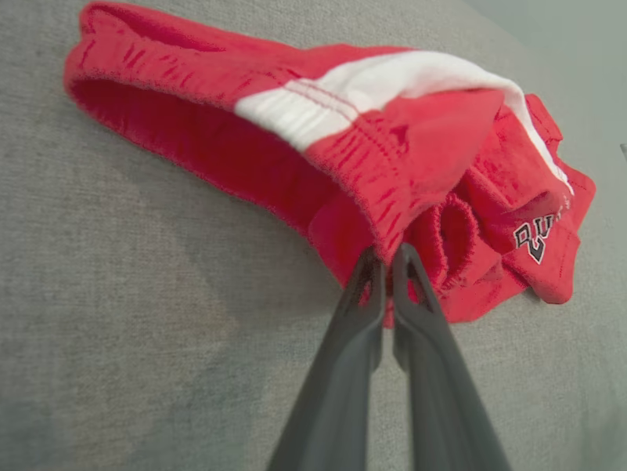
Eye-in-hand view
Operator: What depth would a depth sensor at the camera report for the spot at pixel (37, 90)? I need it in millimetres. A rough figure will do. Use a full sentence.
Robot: The spot at pixel (37, 90) appears at a camera distance of 139 millimetres.
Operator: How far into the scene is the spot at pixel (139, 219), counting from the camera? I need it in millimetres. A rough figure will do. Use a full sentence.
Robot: The depth of the spot at pixel (139, 219) is 143 millimetres.
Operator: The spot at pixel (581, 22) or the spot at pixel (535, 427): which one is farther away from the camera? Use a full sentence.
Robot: Of the pair the spot at pixel (581, 22) and the spot at pixel (535, 427), the one farther out is the spot at pixel (581, 22).
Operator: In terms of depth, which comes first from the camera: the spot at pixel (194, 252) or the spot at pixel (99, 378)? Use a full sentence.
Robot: Between the spot at pixel (194, 252) and the spot at pixel (99, 378), the one closer to the camera is the spot at pixel (99, 378).
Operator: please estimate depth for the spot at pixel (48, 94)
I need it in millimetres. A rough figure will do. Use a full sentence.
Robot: The depth of the spot at pixel (48, 94) is 141 millimetres.
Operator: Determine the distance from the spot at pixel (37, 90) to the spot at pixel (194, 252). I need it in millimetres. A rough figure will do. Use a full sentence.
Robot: The 3D distance between the spot at pixel (37, 90) and the spot at pixel (194, 252) comes to 74 millimetres.
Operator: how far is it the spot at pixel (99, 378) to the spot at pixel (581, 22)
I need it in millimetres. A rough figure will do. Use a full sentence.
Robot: From the spot at pixel (99, 378) to the spot at pixel (581, 22) it is 998 millimetres.
